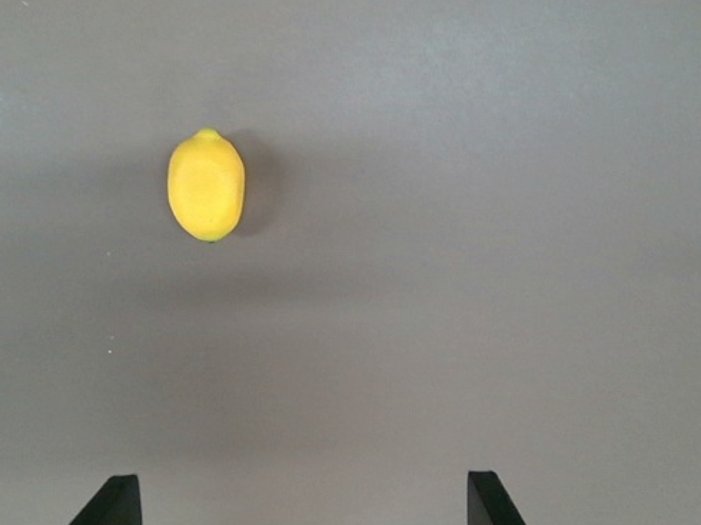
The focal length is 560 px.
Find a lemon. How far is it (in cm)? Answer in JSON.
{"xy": [205, 163], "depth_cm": 42.5}
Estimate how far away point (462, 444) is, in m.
0.553
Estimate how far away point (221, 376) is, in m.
0.535
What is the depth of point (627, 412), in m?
0.540
